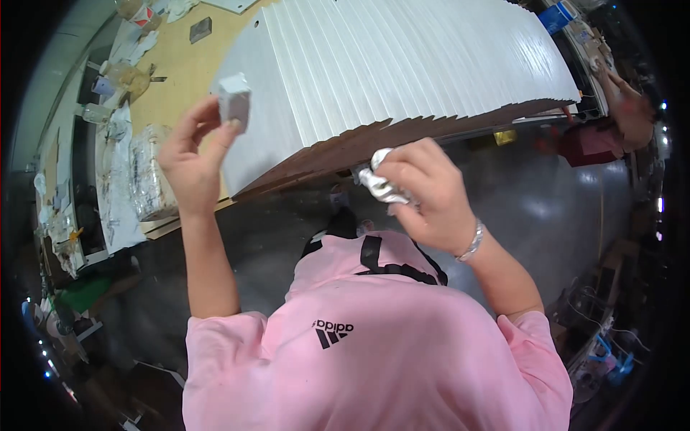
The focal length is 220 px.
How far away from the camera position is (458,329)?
0.184 meters

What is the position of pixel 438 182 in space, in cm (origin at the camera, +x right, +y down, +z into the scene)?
(8.8, -2.5, 18.9)

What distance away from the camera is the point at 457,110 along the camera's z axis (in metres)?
0.255

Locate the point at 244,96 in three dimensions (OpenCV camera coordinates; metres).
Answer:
(-0.086, -0.098, 0.160)

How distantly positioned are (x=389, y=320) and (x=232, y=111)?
0.827 feet

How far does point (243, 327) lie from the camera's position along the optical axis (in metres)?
0.245

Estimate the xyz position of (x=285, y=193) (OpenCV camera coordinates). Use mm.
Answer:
(-350, -97, 1303)

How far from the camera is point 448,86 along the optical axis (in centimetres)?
25.2

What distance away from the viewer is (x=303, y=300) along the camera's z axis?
241 millimetres

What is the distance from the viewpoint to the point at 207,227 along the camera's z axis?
0.210m

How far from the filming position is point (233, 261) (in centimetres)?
143.0

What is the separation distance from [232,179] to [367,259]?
29.7 centimetres

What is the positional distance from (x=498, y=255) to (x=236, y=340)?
0.341m

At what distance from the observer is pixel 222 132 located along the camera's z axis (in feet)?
0.566

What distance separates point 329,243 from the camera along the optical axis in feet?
1.525
